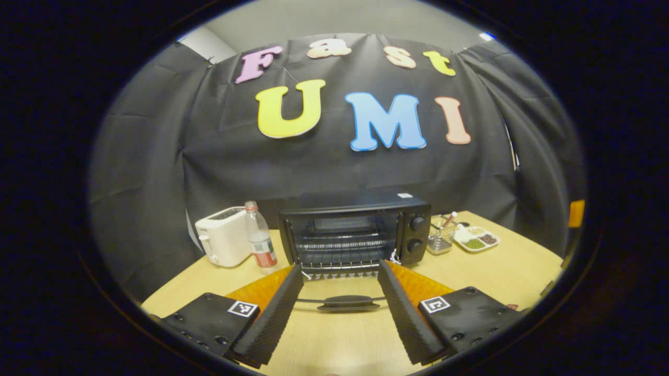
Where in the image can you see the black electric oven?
(355, 230)

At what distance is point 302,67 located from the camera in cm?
65.8

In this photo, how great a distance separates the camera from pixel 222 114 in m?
0.669

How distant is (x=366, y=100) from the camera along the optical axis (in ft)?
2.207

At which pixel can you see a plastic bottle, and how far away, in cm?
[260,237], 38.3 cm

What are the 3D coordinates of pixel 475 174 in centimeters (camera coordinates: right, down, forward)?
(79.6, -10.5, 69.3)

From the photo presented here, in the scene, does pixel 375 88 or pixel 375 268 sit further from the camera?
pixel 375 88

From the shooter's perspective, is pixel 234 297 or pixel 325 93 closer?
pixel 234 297

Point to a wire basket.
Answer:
(441, 237)

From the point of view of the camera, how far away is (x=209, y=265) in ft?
1.343

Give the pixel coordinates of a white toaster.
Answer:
[225, 243]

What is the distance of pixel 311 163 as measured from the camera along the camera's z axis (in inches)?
27.89

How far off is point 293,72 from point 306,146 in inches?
20.35

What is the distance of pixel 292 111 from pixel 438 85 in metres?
0.854

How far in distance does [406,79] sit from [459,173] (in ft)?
2.121

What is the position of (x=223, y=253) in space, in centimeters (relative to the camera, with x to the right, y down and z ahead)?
(-34.2, 21.8, 39.4)

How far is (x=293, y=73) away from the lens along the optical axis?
0.662 meters

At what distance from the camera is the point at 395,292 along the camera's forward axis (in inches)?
3.38

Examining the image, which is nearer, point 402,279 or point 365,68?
point 402,279

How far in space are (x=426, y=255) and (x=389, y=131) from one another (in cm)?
59.6

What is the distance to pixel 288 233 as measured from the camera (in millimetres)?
387
